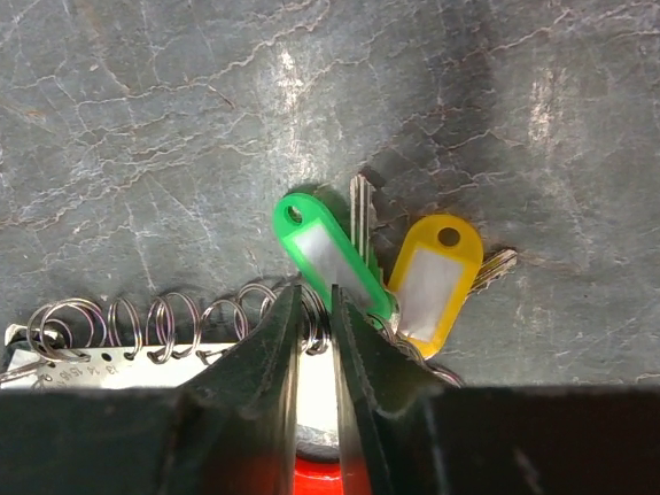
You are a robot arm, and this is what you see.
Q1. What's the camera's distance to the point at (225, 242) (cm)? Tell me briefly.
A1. The depth of the point at (225, 242) is 16.0 centimetres.

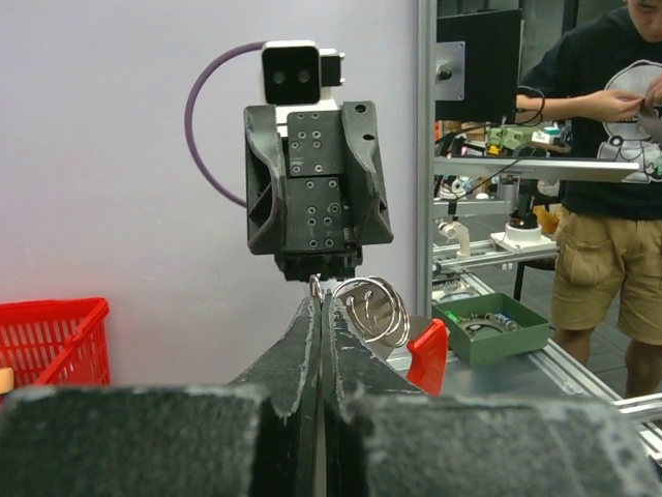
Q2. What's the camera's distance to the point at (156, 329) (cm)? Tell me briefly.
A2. The depth of the point at (156, 329) is 85.6 centimetres.

